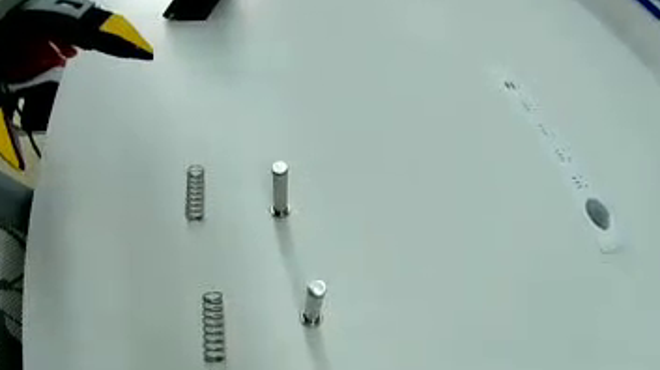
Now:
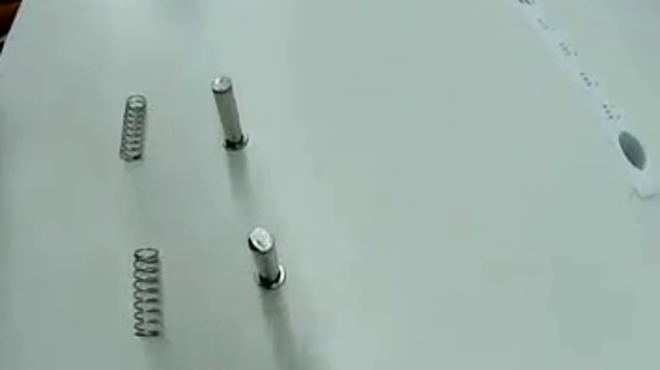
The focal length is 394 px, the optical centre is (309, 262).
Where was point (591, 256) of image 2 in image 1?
[561, 303]
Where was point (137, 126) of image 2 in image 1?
[198, 191]
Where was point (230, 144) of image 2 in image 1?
[277, 213]
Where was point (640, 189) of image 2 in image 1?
[604, 246]
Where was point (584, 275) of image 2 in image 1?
[555, 318]
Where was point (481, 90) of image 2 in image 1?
[473, 171]
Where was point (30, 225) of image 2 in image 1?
[99, 266]
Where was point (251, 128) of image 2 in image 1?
[292, 199]
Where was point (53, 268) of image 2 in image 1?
[123, 305]
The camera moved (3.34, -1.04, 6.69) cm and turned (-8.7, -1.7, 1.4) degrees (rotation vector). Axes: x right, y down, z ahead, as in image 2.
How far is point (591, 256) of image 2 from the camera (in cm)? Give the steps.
In image 1: (561, 303)
Lens distortion: too large to triangulate
Depth ≈ 23.3 cm
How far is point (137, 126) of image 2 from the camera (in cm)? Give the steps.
In image 1: (198, 191)
Lens distortion: too large to triangulate
Depth ≈ 25.3 cm
